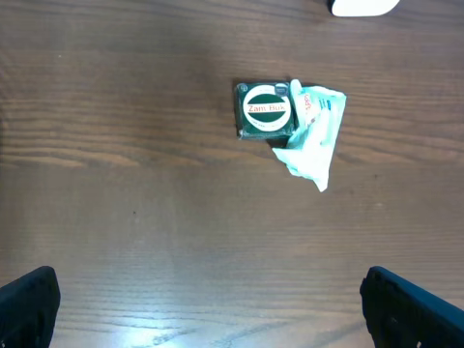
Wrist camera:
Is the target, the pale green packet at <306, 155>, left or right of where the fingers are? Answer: right
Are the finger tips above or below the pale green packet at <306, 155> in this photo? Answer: below
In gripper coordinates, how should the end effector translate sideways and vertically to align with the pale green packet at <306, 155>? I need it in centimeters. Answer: right: 11.0 cm, down: 6.1 cm
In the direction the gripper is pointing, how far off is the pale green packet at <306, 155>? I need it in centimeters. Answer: around 25.0 cm
